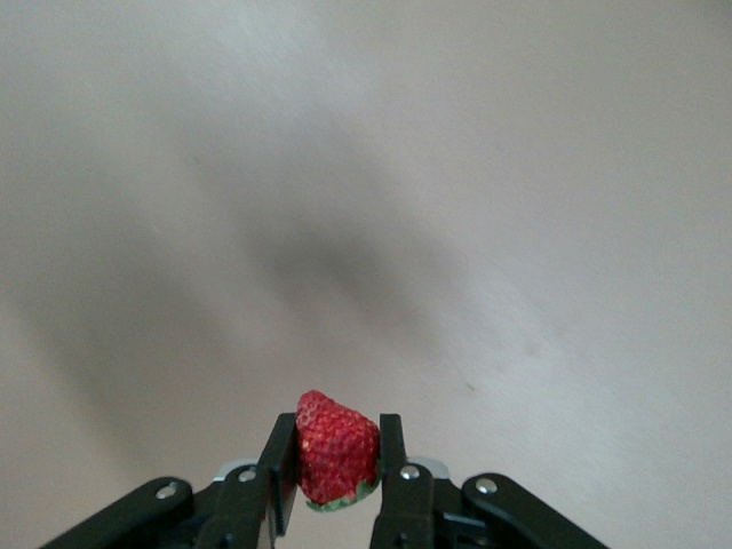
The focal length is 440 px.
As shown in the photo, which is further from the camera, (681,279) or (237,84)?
(237,84)

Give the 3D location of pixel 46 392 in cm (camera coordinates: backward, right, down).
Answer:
(-32.7, -24.1, 8.7)

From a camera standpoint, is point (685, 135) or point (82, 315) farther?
point (82, 315)

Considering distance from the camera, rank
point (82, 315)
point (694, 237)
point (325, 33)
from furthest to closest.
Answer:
point (82, 315) → point (325, 33) → point (694, 237)

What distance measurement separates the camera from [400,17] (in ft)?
0.974

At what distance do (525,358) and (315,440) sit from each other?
18.8 centimetres

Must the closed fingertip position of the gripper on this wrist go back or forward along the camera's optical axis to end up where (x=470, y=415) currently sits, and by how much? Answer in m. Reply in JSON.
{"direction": "forward", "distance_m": 0.121}

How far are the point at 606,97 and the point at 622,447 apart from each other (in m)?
0.219

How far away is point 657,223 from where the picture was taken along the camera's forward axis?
27.1 cm

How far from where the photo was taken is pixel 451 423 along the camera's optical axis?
0.941 feet

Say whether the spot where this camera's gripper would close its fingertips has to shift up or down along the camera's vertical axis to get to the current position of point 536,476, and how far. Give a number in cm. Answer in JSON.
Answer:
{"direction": "down", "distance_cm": 6.7}

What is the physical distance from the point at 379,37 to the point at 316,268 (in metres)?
0.163

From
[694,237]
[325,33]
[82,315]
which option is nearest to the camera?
[694,237]

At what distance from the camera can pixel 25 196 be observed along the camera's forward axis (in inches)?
13.14

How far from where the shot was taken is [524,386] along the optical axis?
28.1cm

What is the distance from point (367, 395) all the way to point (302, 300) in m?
0.077

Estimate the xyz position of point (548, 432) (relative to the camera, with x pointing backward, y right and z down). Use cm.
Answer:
(-27.8, 11.3, 9.9)

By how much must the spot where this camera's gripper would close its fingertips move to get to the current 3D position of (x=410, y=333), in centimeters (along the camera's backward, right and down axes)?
(-12.8, 3.8, -2.2)

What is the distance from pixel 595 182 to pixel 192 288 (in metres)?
0.278

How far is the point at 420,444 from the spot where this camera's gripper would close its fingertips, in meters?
0.143

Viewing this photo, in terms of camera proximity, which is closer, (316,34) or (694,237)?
(694,237)

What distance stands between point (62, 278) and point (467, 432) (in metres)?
0.312

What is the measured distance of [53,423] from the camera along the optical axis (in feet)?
1.070

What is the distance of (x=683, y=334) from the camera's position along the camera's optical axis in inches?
10.54

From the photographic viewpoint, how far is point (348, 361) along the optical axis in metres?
0.297

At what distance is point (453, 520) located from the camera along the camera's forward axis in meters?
0.105

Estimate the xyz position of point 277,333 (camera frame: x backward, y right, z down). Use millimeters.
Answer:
(-304, -63, 39)
